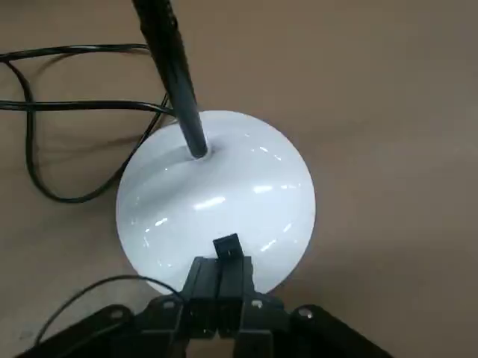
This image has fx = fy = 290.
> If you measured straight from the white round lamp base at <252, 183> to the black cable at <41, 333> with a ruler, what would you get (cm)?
17 centimeters
